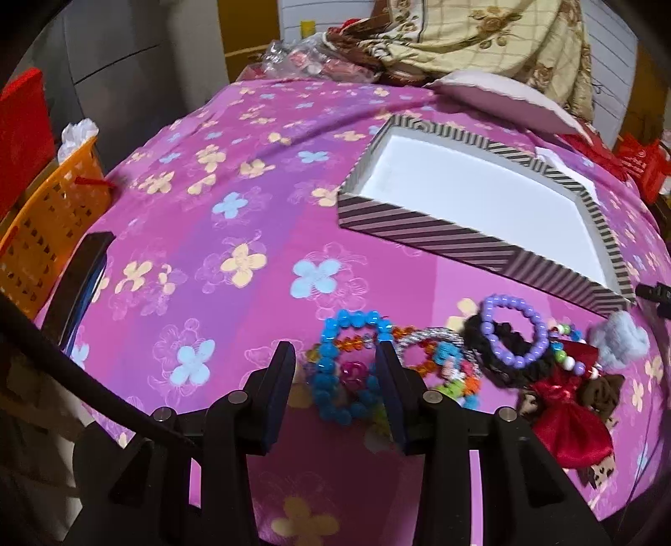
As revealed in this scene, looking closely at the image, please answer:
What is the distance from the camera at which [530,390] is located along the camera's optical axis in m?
0.12

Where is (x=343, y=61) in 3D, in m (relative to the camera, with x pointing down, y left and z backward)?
(-0.753, -0.026, -0.640)

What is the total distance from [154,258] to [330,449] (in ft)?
0.76

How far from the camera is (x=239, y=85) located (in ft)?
1.86

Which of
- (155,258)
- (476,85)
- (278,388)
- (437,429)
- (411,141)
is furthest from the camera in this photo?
(476,85)

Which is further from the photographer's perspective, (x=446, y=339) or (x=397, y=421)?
(x=446, y=339)

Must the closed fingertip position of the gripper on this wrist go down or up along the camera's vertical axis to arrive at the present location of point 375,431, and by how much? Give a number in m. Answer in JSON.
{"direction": "down", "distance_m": 0.052}

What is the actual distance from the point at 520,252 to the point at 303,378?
182 millimetres

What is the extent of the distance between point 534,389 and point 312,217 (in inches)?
8.99

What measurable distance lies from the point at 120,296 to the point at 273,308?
167 millimetres

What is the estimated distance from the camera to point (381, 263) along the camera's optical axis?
0.20 m

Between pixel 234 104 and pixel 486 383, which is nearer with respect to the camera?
pixel 486 383

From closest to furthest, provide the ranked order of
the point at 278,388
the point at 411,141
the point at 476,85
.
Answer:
the point at 278,388 → the point at 411,141 → the point at 476,85

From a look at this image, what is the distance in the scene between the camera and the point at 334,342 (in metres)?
0.15

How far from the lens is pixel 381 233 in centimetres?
21.0

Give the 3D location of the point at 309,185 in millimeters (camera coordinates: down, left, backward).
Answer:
(-104, 29, -264)

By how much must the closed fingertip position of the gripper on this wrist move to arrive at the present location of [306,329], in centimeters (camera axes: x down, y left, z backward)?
(-0.3, 1.9, -4.0)

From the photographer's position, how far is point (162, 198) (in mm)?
261

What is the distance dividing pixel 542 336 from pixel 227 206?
315 mm

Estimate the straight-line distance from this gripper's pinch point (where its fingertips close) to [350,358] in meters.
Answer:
0.03

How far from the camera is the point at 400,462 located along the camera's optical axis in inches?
4.69

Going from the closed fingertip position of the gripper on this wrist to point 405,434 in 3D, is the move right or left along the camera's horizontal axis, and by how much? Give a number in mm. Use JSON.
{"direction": "right", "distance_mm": 21}

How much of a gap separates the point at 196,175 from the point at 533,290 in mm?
401

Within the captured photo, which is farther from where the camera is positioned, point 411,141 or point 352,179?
point 411,141

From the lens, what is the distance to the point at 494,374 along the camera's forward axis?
136 millimetres

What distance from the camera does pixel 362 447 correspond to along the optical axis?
126 mm

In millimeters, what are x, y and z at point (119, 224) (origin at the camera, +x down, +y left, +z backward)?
(-75, 283, -243)
